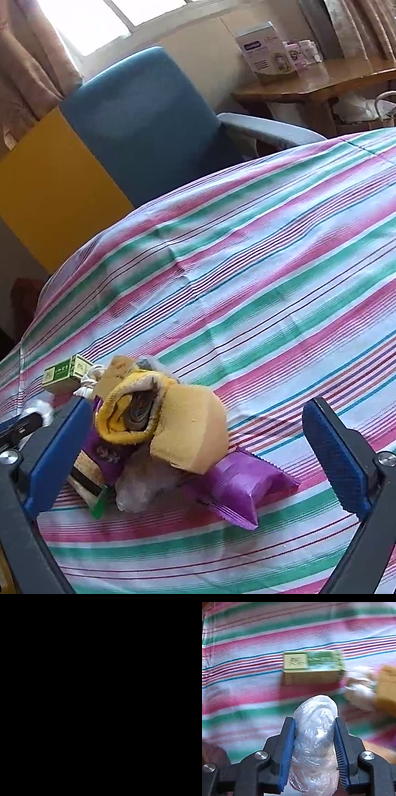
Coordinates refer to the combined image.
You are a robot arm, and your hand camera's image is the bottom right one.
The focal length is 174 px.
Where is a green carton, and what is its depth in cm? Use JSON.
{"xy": [313, 667], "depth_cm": 19.4}
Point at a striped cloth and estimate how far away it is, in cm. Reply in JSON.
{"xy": [250, 654], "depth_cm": 23.2}
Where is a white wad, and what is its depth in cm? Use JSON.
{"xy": [360, 694], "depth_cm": 18.7}
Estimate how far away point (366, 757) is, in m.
0.075
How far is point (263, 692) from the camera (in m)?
0.203
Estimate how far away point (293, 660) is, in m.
0.196
